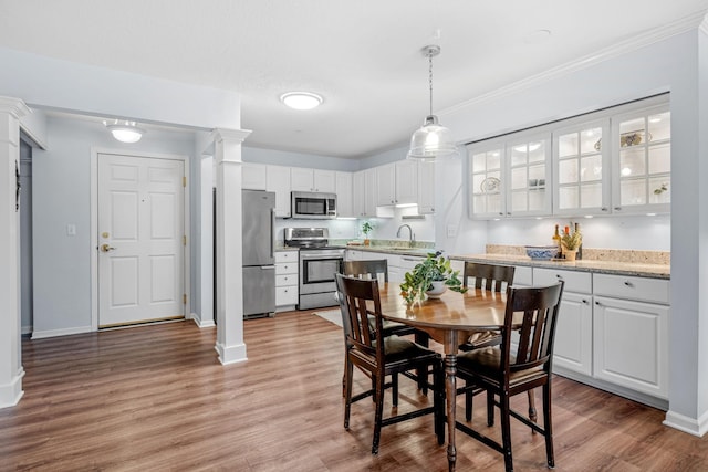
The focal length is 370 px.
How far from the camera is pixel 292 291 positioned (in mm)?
5410

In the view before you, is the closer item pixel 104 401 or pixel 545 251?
pixel 104 401

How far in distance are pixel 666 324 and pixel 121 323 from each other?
5325 millimetres

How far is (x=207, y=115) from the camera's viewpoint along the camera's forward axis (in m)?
3.36

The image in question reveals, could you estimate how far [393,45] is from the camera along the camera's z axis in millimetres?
2568

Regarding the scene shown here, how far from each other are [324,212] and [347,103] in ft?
8.12

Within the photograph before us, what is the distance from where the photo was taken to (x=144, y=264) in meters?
4.71

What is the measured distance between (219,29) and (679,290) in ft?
10.7

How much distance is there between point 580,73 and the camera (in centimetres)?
282

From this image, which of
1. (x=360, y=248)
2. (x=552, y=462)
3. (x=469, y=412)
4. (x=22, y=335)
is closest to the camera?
(x=552, y=462)

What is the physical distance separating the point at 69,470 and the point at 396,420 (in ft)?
5.52

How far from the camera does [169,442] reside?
2.13 metres

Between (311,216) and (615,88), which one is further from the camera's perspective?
(311,216)

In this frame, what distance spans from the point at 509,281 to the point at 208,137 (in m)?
3.27

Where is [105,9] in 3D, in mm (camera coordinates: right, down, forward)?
(-1430, -1306, 2154)

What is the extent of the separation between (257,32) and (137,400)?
265 cm

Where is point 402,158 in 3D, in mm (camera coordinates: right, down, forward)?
(732, -1178, 5691)

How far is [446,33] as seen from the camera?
2.41 metres

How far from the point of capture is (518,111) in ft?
10.8

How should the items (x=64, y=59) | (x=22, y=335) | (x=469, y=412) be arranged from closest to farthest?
(x=469, y=412)
(x=64, y=59)
(x=22, y=335)

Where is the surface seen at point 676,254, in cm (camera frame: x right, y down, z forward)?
(198, 12, 229)

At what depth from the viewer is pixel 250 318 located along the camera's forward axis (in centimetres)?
498

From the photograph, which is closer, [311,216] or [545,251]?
[545,251]
